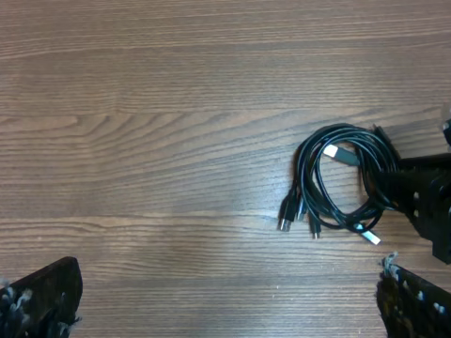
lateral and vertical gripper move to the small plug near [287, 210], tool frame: right: 6.1 cm, then down: 12.1 cm
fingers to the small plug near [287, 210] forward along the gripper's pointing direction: 21.9 cm
